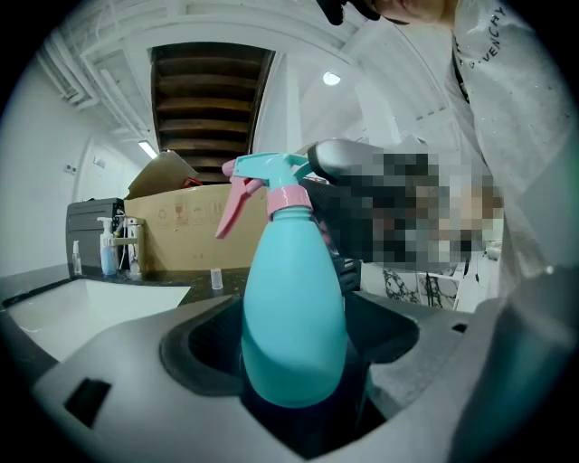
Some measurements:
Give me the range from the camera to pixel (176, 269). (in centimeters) about 36.1 cm
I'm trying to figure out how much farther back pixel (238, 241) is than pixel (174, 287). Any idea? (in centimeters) about 15.2 cm
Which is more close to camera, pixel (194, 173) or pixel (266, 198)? pixel (266, 198)
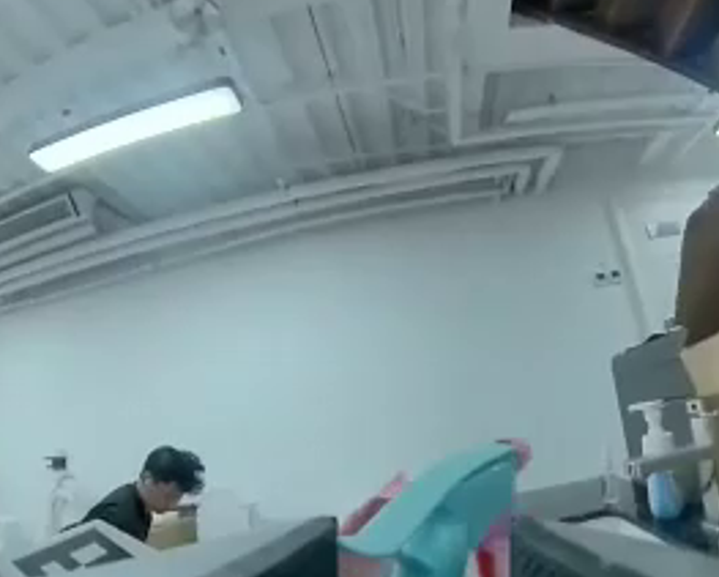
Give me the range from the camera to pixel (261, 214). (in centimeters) about 277.0 cm
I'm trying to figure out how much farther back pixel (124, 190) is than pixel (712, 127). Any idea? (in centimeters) about 73.9 cm
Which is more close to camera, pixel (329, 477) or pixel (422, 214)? pixel (329, 477)
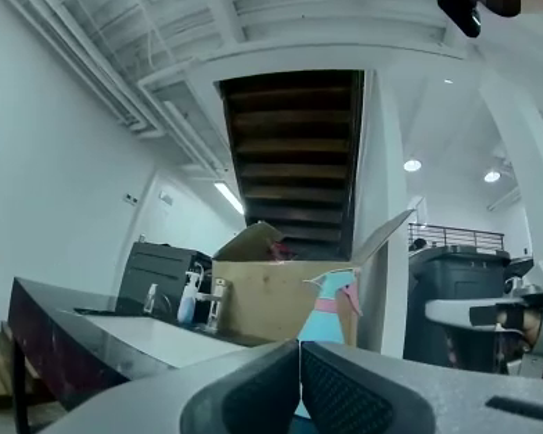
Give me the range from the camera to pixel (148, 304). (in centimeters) about 66.4 cm
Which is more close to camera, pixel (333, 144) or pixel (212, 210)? pixel (333, 144)
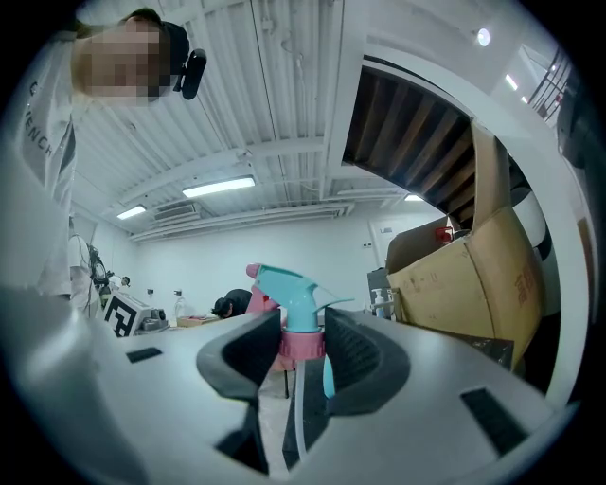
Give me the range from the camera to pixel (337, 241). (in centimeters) about 289.1 cm
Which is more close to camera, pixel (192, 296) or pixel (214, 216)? pixel (192, 296)
